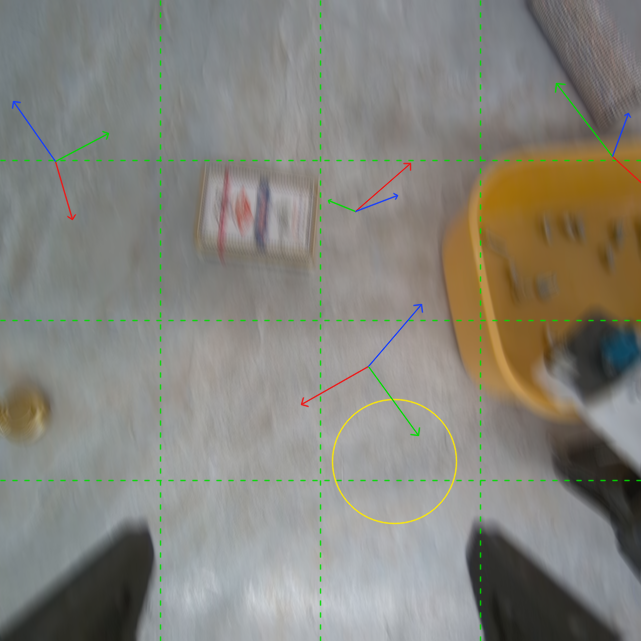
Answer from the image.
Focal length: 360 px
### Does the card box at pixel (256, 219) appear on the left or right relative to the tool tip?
Left

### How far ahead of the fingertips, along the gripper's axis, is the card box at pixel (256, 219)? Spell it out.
Twenty centimetres

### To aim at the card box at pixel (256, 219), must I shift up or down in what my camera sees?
Up

